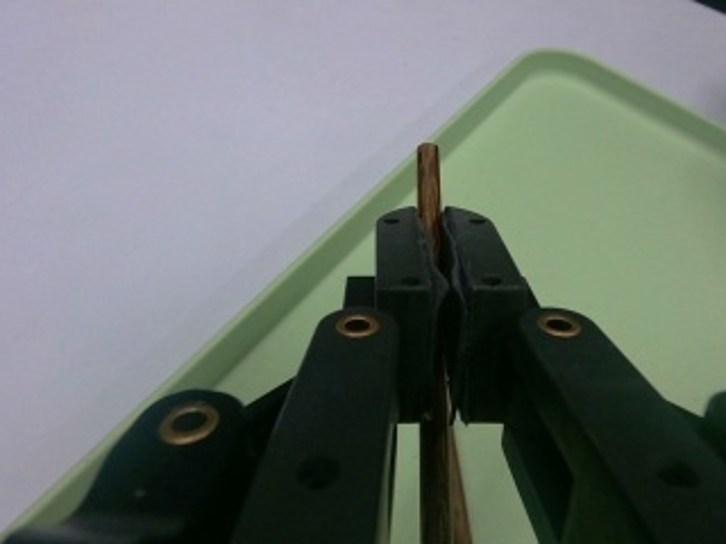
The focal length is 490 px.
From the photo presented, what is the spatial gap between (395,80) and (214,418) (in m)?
0.229

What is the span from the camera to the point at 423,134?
0.235m

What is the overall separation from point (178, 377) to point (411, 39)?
8.85 inches

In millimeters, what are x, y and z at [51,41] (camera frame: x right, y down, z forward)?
(-146, -108, 241)

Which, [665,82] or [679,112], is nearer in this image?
[679,112]

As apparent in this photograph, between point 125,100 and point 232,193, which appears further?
point 125,100

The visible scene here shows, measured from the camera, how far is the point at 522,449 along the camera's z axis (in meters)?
0.076

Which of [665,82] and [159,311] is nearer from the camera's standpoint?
[159,311]

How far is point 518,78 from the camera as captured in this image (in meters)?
0.253

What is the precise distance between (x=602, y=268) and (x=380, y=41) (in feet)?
0.565

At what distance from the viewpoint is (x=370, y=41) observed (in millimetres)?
272

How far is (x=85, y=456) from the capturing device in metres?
0.132

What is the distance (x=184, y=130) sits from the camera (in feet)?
0.719

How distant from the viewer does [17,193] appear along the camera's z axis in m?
0.192

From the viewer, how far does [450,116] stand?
245mm

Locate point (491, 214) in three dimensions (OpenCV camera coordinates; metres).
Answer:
(0.056, -0.025, 0.209)

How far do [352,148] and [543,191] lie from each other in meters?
0.089

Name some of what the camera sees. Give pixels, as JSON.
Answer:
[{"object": "chopstick", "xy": [429, 182]}]
